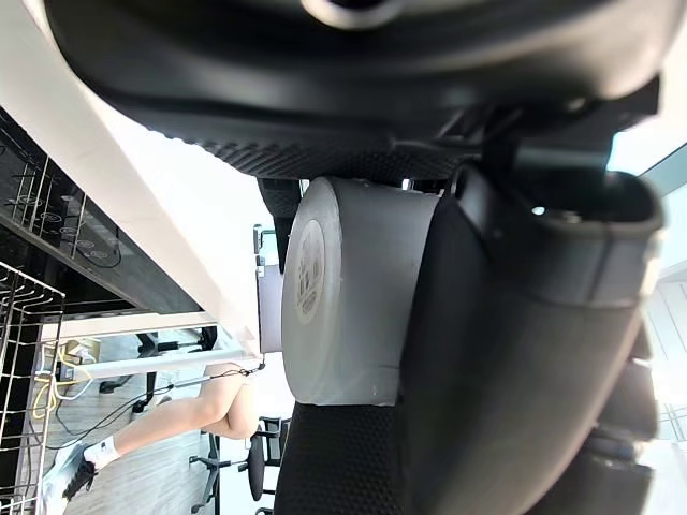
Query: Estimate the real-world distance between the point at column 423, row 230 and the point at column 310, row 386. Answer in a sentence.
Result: Between the point at column 423, row 230 and the point at column 310, row 386, the distance is 0.048 m.
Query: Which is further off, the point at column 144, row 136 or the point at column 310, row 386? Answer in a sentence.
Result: Looking at the point at column 144, row 136 and the point at column 310, row 386, the one further back is the point at column 144, row 136.
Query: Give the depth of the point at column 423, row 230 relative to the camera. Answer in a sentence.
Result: The depth of the point at column 423, row 230 is 0.083 m.
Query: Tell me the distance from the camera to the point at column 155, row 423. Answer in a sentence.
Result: The camera sees the point at column 155, row 423 at a depth of 1.226 m.
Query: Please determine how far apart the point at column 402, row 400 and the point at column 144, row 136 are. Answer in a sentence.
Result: Going straight from the point at column 402, row 400 to the point at column 144, row 136 covers 0.223 m.
